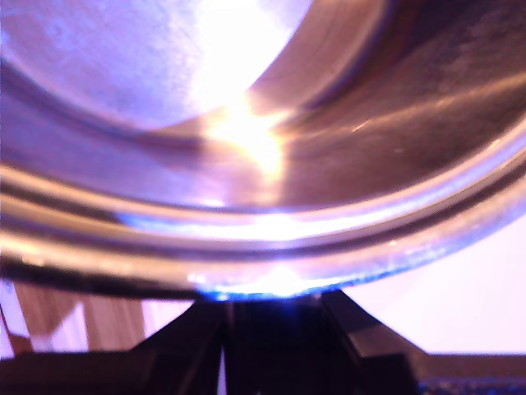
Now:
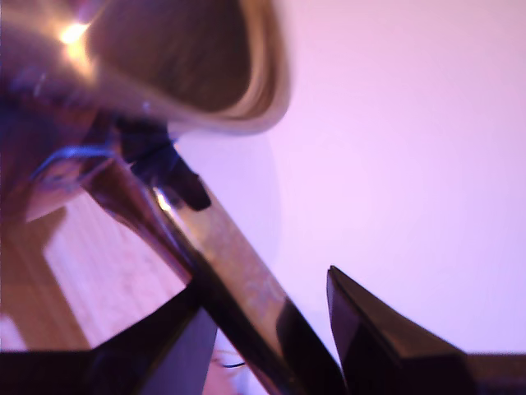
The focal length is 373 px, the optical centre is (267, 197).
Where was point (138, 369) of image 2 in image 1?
on the gripper
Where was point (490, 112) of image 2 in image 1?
out of view
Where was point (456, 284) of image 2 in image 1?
out of view
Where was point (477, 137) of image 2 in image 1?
out of view
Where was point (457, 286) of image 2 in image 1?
out of view
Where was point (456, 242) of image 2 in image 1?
out of view
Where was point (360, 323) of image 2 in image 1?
on the gripper
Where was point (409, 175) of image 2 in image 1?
out of view
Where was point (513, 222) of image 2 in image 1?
out of view
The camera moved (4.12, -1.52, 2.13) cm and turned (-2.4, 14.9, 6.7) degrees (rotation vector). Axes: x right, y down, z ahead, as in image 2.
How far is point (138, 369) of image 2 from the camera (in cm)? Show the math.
Same point in image 1: it moves with the camera, so can't triangulate
Depth ~ 6.8 cm
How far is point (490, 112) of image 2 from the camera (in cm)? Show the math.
Same point in image 1: out of view, so can't triangulate
Depth ~ 34.5 cm
